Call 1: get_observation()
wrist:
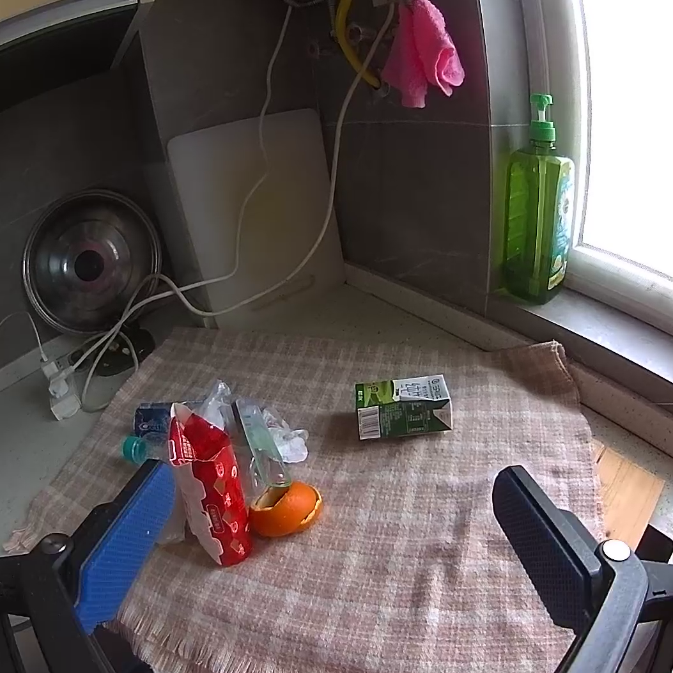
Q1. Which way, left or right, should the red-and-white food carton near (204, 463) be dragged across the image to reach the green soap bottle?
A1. right

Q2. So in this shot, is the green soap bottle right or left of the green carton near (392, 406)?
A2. right

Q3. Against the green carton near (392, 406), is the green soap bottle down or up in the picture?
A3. up

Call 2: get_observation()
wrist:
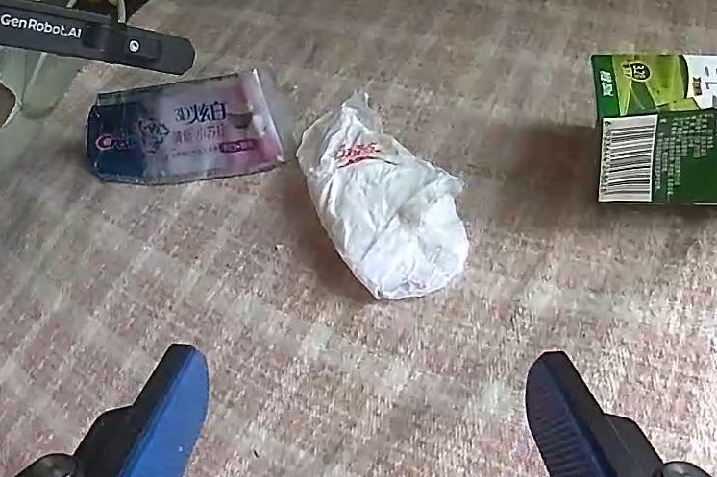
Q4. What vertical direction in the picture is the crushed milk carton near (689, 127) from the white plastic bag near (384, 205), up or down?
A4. up

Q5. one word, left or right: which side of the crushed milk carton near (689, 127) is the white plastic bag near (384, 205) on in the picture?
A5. left

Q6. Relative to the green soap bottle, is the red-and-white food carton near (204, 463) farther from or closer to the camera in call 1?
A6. closer

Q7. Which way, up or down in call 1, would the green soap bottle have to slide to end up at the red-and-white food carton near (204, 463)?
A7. down

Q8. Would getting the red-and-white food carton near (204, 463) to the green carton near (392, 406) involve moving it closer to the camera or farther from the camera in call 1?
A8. farther

